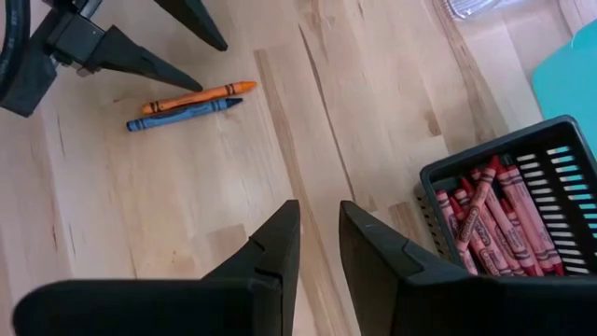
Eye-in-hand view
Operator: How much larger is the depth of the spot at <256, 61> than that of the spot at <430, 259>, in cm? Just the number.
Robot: 18.6
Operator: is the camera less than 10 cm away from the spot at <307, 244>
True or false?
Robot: false
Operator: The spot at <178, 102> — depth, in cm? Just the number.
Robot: 23.9
